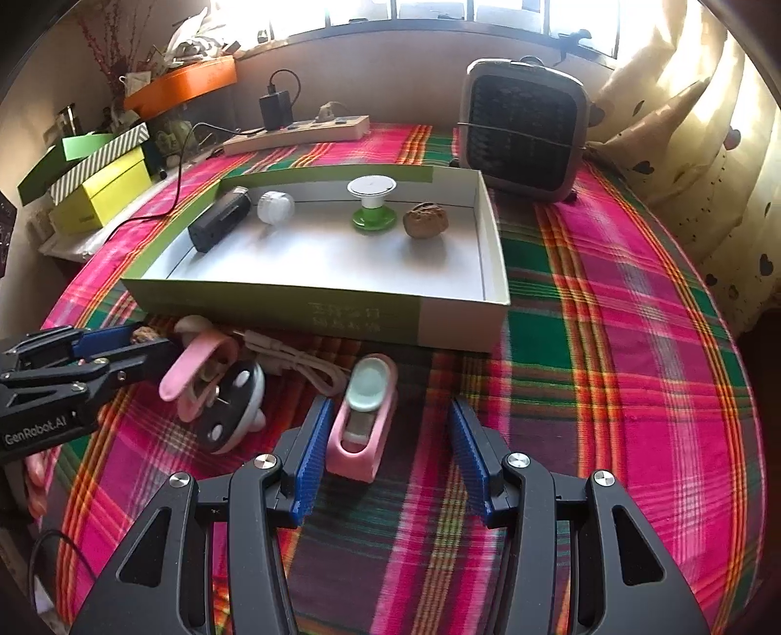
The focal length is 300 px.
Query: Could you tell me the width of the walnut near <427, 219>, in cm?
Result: Approx. 2.9 cm
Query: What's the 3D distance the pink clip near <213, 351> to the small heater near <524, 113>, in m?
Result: Approx. 0.285 m
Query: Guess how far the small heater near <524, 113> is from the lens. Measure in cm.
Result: Approx. 18.6 cm
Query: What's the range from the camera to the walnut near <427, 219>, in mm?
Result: Approx. 184 mm
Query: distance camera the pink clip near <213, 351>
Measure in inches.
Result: Approx. 5.2 in
